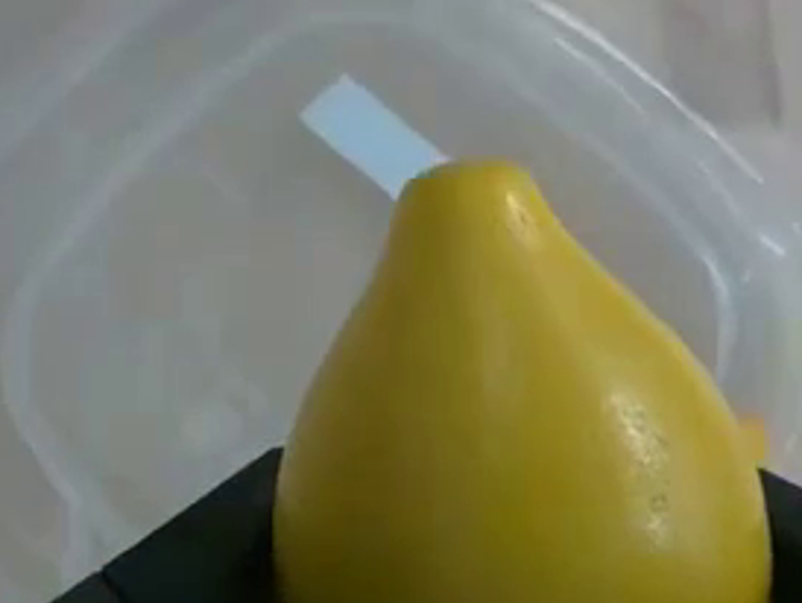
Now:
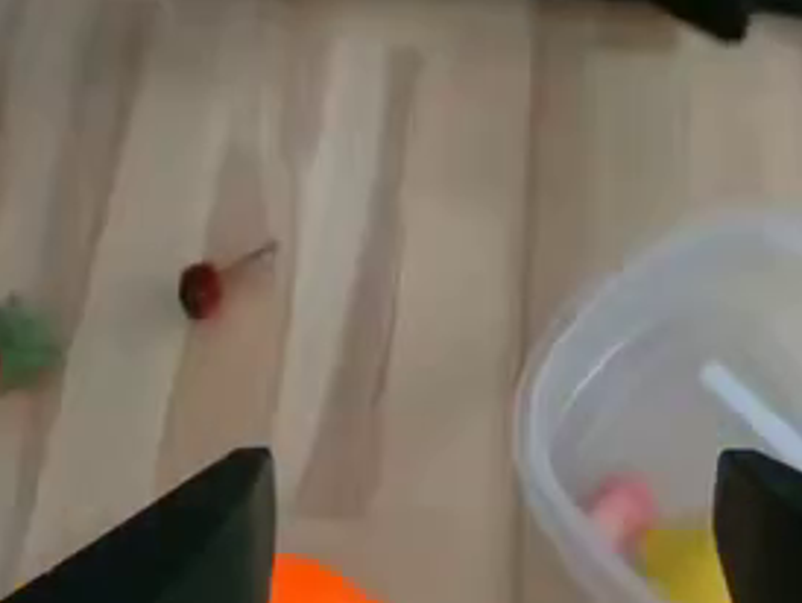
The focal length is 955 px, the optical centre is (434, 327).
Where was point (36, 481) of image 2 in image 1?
out of view
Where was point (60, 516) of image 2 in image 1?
out of view
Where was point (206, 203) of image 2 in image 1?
out of view
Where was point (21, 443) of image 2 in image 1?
out of view
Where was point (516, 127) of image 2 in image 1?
out of view
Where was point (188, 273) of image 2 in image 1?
out of view
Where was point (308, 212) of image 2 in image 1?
out of view
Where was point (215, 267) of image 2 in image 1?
out of view
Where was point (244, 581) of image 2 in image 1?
on the gripper
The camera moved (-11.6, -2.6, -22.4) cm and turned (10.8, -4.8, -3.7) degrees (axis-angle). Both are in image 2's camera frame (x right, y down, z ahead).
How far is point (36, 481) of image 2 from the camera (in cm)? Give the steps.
In image 1: out of view, so can't triangulate
Depth by eye ≈ 36.4 cm
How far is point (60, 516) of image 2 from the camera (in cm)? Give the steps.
In image 1: out of view, so can't triangulate
Depth by eye ≈ 36.0 cm
